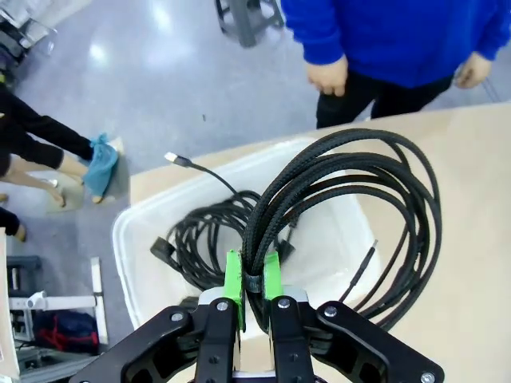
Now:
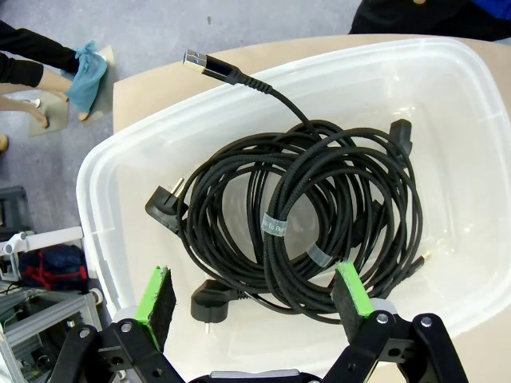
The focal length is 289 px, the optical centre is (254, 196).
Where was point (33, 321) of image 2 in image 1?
[44, 371]
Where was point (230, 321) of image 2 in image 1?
hidden
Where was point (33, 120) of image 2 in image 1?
[50, 199]
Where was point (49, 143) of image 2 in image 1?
[65, 220]
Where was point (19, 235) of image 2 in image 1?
[40, 294]
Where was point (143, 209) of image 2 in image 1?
[149, 251]
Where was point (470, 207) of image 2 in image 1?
[350, 236]
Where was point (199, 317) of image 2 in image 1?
hidden
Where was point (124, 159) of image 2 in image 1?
[139, 219]
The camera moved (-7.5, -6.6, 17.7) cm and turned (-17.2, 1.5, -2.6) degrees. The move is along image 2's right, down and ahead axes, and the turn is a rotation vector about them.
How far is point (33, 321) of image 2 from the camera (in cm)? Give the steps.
Match in image 1: (44, 371)
Lens distortion: too large to triangulate
Estimated depth ~ 84.8 cm
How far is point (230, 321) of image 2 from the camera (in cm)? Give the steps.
Match in image 1: hidden, so can't triangulate
Estimated depth ~ 27.8 cm
